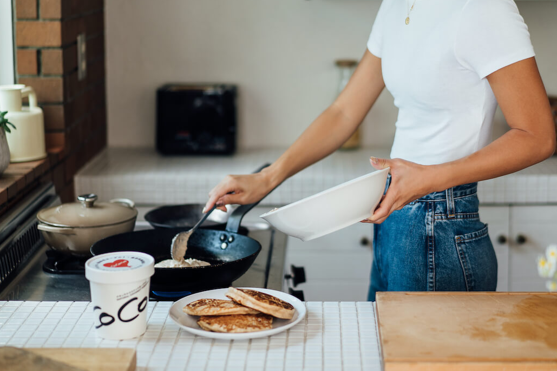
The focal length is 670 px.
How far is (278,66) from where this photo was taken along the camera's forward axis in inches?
104

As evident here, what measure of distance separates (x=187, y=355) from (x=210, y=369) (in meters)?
0.06

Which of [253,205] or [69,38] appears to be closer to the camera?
[253,205]

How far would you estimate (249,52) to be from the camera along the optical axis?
2640 mm

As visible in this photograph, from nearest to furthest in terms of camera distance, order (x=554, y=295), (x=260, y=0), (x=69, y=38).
(x=554, y=295)
(x=69, y=38)
(x=260, y=0)

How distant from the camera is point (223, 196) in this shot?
54.7 inches

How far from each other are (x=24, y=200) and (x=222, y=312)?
0.84 meters

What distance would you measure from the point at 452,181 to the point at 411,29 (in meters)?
0.36

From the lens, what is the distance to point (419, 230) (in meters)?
1.36

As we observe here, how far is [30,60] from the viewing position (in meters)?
1.98

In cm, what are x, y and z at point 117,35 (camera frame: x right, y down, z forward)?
(-63, -58, 264)

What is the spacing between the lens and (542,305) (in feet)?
3.45

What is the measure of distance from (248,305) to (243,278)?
35 centimetres

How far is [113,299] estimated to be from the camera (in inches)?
38.9

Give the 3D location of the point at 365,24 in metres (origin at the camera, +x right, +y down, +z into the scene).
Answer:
(0.34, -0.63, 2.61)

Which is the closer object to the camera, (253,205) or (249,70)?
(253,205)

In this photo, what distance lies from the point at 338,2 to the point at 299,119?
476 mm

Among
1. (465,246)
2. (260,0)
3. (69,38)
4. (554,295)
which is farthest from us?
(260,0)

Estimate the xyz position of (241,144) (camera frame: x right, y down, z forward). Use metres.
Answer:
(-0.15, -0.17, 2.72)

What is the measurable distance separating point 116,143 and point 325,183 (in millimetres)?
978

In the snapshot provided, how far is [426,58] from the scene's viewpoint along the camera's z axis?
4.24 ft

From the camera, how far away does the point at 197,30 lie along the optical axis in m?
2.63
